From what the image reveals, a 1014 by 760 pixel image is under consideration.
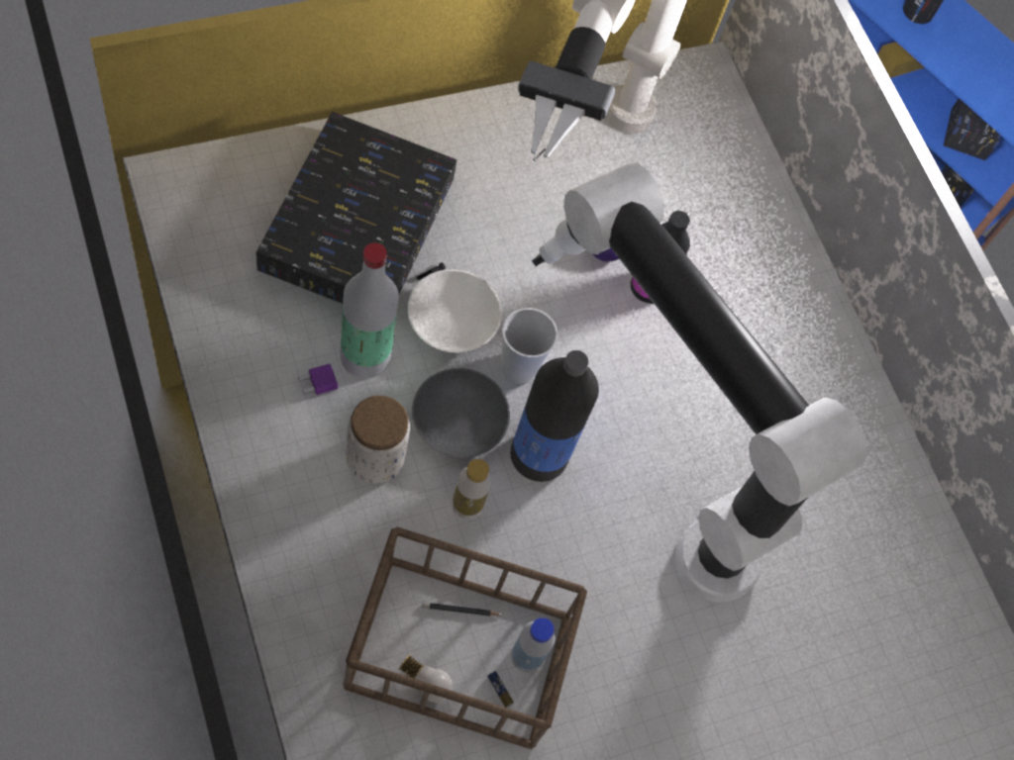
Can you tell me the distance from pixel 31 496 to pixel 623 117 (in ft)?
4.88

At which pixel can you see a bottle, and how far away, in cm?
(554, 417), 183.7 cm

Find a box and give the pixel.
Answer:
[354,208]

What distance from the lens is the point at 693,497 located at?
6.754 ft

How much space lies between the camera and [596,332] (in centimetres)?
215.9

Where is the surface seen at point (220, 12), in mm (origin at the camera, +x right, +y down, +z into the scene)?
(-724, -929, 3507)

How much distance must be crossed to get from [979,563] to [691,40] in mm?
1057

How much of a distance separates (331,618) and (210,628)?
100.5 centimetres

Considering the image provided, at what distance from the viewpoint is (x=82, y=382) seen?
3022 millimetres

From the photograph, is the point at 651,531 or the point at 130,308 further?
the point at 130,308

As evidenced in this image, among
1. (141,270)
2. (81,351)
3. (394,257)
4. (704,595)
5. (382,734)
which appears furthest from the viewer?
(81,351)

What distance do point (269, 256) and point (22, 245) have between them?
4.297ft

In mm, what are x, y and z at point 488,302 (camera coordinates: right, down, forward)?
(-28, -119, 2128)

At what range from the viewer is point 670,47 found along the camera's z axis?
2.17 meters

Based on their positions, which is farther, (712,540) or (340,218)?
(340,218)

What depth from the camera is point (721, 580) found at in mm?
1970

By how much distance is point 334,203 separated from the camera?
83.87 inches

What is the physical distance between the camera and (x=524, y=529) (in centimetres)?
200.0

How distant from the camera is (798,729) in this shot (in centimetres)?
192.6
